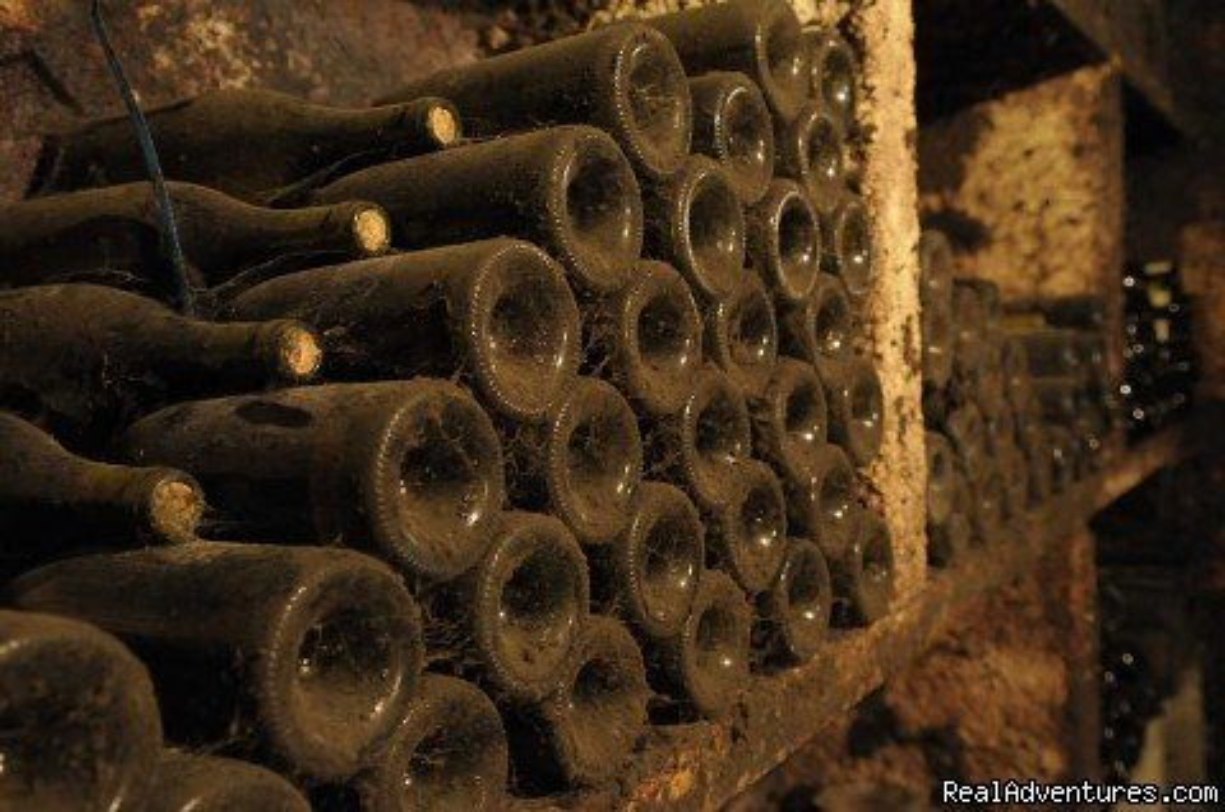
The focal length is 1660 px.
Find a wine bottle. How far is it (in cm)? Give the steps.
Position in the image: (246, 144)
Opposite edges: (42, 159), (455, 123)
Size in the image = √((455 - 42)² + (159 - 123)²) = 415 px
Actual size ≈ 23.0 cm
Depth = focal length × actual size / size in the image = 1660 × 23.0 / 415 = 92.0 cm
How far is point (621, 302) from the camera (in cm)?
86.4
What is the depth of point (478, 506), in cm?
74.8
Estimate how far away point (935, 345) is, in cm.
134.0
